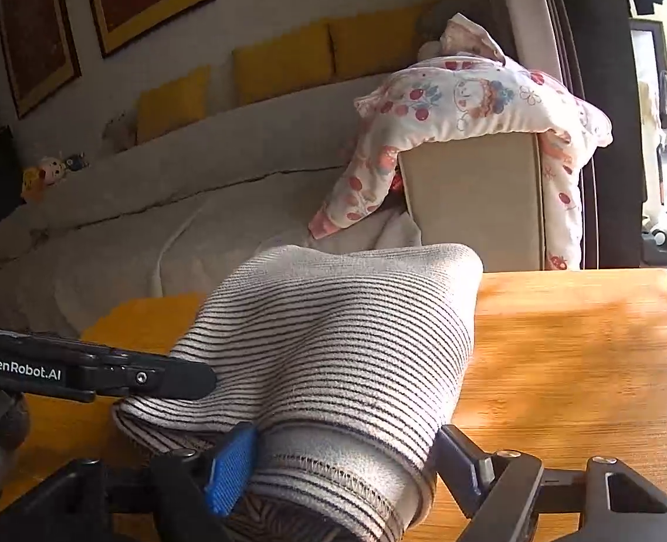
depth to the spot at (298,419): 14 centimeters.
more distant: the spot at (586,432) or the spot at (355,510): The spot at (586,432).
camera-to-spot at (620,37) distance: 87 centimeters.
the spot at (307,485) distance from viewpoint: 13 centimeters.
